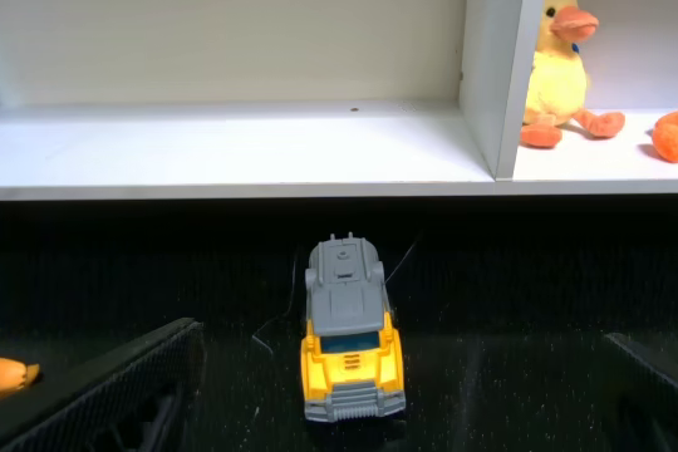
If the photo were rotated 90 degrees counterclockwise, would the yellow duck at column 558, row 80 appear below or above the yellow toy truck?
above
Want the yellow duck closer to the image centre? Push it from which side, right or left?
right
